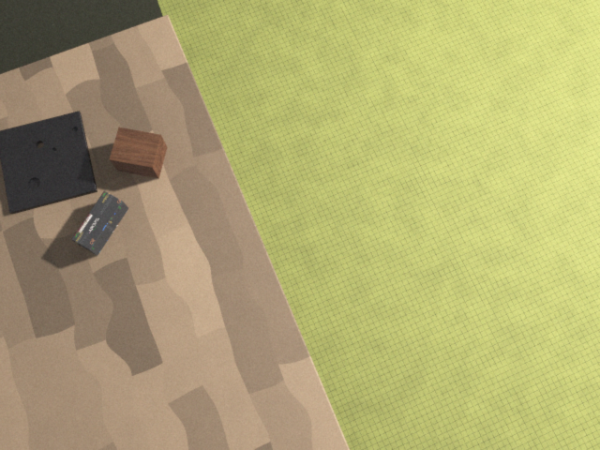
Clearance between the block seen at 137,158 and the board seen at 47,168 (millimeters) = 36
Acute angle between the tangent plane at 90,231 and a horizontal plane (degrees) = 0
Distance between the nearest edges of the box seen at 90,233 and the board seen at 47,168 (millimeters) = 24
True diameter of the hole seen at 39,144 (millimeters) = 13
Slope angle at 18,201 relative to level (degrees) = 0
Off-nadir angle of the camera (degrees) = 15
